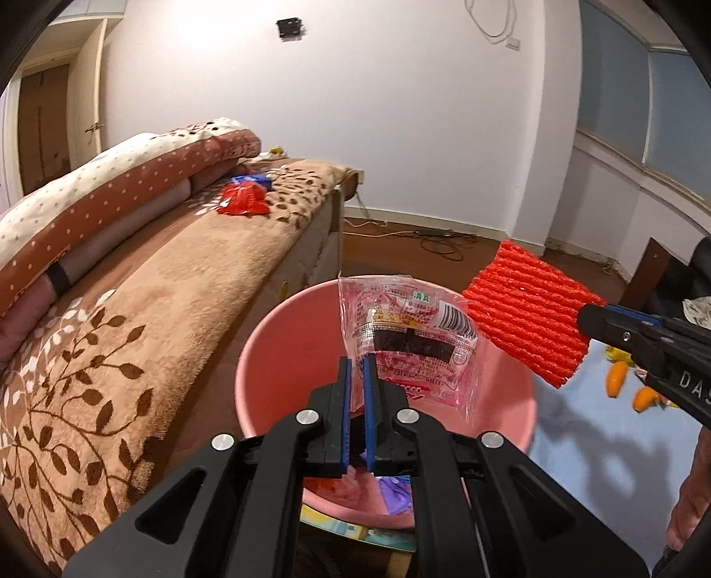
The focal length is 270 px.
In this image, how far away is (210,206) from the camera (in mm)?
435

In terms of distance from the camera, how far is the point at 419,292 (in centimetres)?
13.8

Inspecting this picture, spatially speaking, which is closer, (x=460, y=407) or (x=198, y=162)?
(x=460, y=407)

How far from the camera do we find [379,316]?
132 mm

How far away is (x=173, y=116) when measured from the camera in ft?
4.499

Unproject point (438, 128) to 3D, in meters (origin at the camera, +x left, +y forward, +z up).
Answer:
(-0.471, 1.321, 0.946)

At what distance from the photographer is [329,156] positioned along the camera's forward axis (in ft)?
4.987

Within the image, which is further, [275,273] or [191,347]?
[275,273]

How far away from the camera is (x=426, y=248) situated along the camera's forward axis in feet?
4.802

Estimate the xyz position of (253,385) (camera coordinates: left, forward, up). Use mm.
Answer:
(74, 177, -65)

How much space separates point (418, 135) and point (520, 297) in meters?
1.547

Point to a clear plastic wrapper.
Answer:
[413,338]

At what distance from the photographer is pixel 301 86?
1.258 metres

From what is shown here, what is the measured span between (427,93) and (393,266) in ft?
3.363

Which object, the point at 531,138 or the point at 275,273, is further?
the point at 531,138

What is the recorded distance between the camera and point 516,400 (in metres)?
0.176

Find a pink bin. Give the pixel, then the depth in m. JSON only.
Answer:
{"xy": [284, 351], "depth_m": 0.232}

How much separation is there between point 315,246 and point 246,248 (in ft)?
0.952

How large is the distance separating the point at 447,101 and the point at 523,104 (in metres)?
0.481
